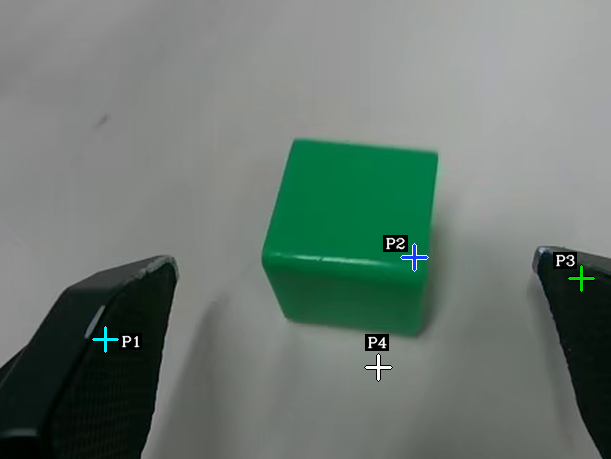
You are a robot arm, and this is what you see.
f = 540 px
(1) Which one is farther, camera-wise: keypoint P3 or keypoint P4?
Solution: Keypoint P4.
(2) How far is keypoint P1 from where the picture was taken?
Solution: Roughly 69 mm.
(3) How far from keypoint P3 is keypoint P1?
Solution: Roughly 73 mm.
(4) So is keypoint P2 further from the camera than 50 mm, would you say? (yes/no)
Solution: Yes.
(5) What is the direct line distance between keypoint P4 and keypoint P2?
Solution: Roughly 32 mm.
